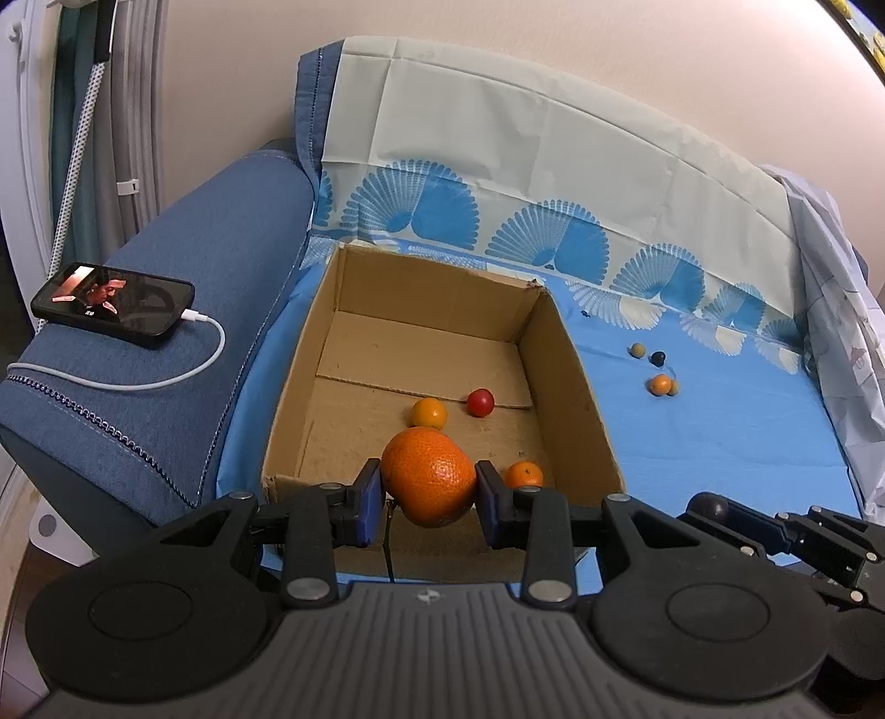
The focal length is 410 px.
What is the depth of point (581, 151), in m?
0.69
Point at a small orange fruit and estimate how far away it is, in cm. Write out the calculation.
Position in the image: (429, 412)
Endpoints: (410, 410), (447, 415)
Size in pixels = √((447 − 410)² + (415 − 410)²) = 37 px
True size ≈ 4.0 cm
Depth = focal length × true size ÷ size in pixels = 410 × 4.0 ÷ 37 = 44.3 cm
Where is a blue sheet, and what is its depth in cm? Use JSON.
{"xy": [719, 432], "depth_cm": 58.4}
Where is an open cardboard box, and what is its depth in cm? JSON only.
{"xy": [573, 387], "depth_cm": 42.3}
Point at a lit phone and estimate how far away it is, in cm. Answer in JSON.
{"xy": [114, 305], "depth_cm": 26.4}
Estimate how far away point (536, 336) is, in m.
0.54
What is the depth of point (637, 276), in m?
0.83
